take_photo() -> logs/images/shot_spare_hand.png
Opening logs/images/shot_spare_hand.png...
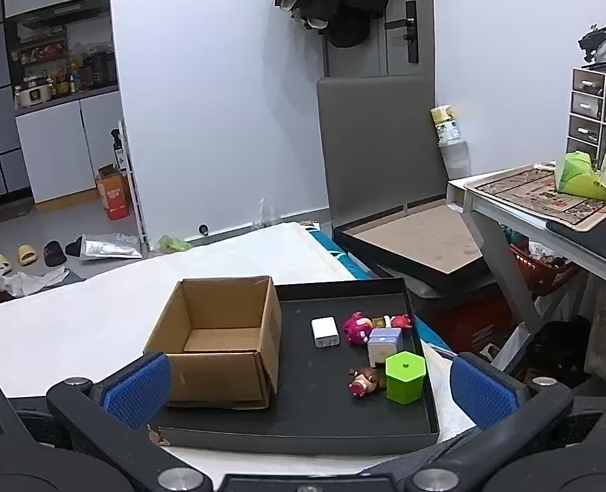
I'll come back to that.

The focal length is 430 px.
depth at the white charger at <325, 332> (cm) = 65.6
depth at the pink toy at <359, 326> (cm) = 64.2
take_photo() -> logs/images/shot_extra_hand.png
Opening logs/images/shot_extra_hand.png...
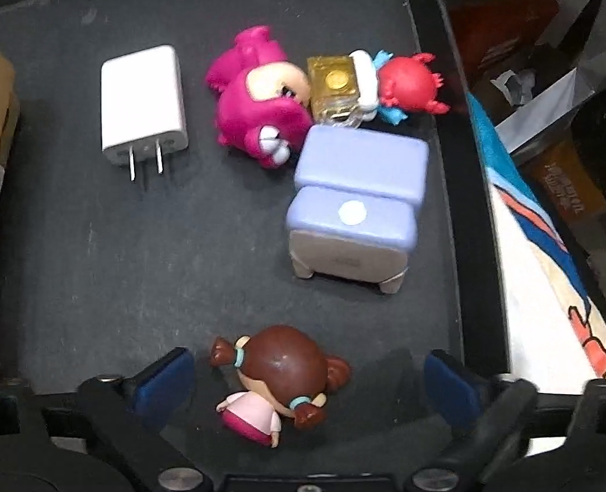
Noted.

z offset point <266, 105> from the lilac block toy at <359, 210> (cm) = 2.1
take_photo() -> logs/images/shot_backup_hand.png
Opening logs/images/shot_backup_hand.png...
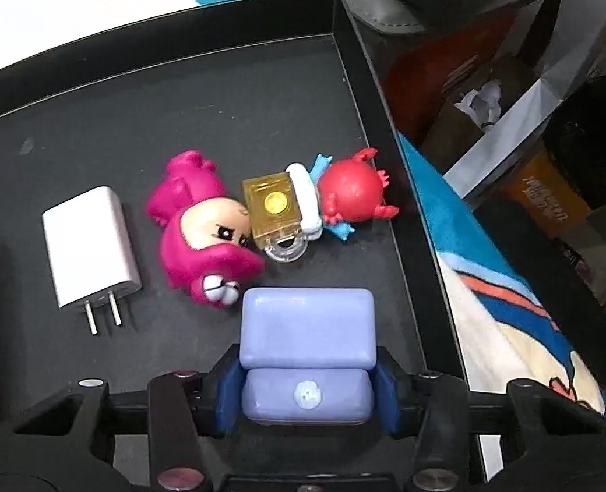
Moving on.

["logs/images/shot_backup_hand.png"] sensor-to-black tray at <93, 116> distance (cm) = 21.5
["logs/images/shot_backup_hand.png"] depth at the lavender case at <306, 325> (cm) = 12.5
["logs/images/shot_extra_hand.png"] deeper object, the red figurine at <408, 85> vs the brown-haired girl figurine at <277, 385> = red figurine
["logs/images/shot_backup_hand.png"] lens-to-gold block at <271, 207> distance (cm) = 17.4
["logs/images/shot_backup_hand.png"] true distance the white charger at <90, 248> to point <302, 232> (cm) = 9.1
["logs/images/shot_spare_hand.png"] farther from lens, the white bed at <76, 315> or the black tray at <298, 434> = white bed
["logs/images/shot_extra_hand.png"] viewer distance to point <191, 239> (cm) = 17.8
